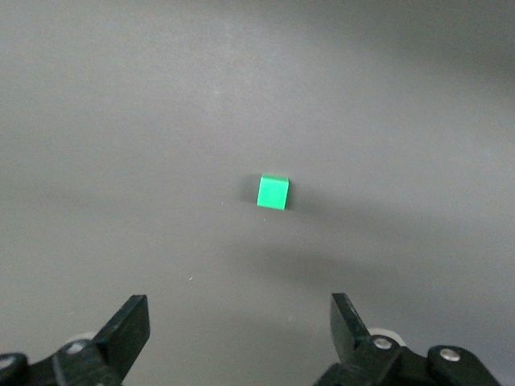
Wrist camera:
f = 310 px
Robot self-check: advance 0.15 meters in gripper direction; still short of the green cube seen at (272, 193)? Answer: Yes.
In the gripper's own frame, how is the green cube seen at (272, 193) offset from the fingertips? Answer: Right: 2.6 centimeters, up: 4.5 centimeters, forward: 23.8 centimeters.
